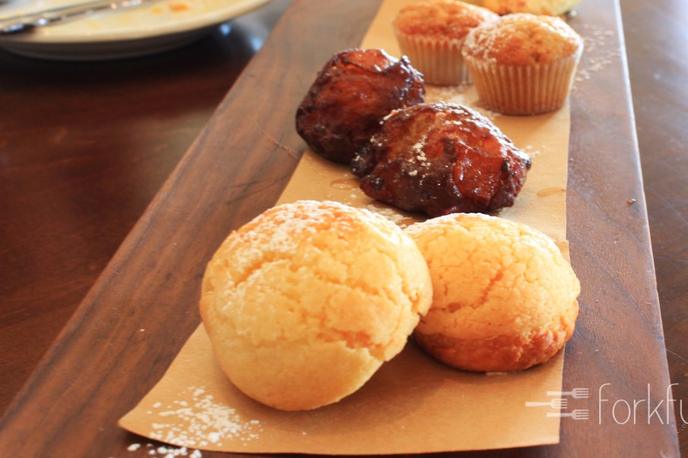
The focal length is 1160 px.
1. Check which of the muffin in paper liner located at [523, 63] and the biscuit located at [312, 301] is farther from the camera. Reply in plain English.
Of the pair the muffin in paper liner located at [523, 63] and the biscuit located at [312, 301], the one farther out is the muffin in paper liner.
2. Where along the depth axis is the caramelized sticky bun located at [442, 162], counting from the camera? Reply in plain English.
The distance from the camera to the caramelized sticky bun located at [442, 162] is 453 mm.
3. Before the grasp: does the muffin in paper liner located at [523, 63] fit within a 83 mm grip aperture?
Yes.
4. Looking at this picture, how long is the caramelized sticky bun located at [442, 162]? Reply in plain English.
The true length of the caramelized sticky bun located at [442, 162], not its pixel size, is 68 mm.
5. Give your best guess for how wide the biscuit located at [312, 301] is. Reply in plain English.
The breadth of the biscuit located at [312, 301] is about 70 mm.
